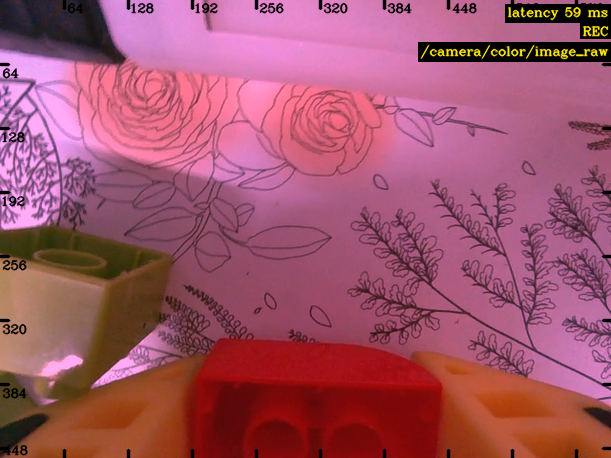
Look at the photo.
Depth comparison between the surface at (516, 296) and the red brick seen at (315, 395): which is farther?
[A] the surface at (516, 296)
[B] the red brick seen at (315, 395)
A
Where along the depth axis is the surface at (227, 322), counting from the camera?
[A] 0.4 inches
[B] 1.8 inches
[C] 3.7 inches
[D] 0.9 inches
C
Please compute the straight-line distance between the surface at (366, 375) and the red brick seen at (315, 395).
0.4 inches
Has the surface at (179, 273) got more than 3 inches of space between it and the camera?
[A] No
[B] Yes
B
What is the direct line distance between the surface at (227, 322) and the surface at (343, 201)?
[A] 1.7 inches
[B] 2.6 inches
A
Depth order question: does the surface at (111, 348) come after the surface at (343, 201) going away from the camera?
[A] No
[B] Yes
A
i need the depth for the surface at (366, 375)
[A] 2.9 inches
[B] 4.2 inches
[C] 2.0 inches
A
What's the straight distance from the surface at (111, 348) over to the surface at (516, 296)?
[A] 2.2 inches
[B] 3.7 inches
B
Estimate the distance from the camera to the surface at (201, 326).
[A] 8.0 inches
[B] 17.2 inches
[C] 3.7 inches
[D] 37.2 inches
C
